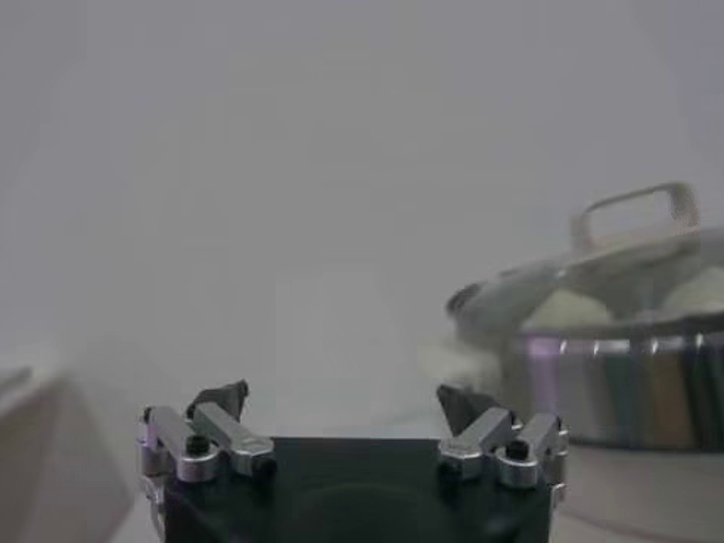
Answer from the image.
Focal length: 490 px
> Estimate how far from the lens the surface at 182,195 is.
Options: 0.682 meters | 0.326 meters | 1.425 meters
0.682 meters
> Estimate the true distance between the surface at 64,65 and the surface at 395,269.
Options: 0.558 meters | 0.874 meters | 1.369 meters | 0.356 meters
0.558 meters
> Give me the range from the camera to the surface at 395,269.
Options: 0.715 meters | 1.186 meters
0.715 meters
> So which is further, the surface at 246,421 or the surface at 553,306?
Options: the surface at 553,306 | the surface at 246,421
the surface at 246,421
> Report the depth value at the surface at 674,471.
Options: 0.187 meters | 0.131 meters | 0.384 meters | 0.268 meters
0.268 meters
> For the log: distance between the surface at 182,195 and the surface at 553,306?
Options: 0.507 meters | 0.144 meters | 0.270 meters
0.507 meters
